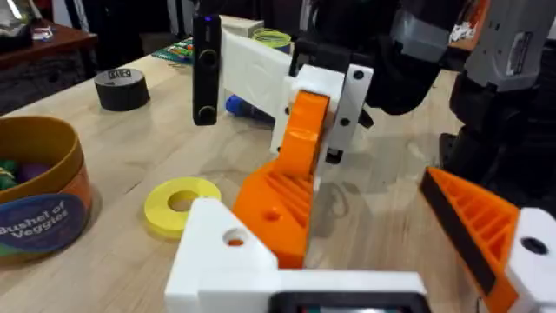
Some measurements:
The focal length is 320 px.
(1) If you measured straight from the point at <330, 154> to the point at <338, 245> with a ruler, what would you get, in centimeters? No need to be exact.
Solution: 12cm
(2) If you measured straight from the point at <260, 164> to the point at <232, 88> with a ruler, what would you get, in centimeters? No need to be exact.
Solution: 16cm
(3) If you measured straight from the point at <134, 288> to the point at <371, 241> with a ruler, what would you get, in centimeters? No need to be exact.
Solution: 25cm
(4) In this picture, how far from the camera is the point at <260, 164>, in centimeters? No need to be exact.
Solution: 47cm
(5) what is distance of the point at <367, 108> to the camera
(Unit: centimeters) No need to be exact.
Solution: 64cm
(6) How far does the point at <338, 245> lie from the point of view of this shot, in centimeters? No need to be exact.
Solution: 36cm
